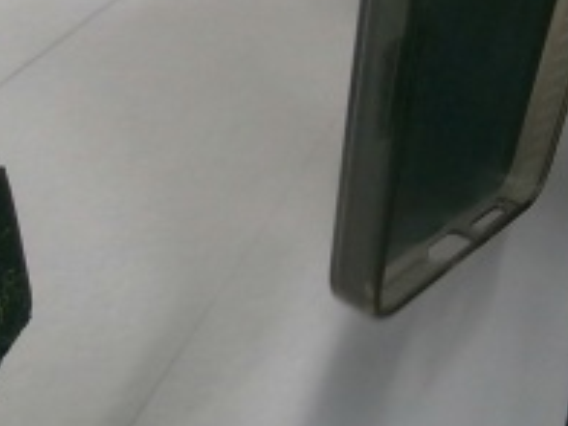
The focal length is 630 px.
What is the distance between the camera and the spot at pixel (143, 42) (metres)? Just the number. 0.226
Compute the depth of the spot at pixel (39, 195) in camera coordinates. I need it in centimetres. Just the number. 17.9
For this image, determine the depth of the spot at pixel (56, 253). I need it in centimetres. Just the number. 17.0
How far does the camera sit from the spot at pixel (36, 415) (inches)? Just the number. 5.7
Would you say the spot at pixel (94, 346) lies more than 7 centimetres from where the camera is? yes
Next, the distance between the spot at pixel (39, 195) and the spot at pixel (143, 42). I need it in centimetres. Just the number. 7.5
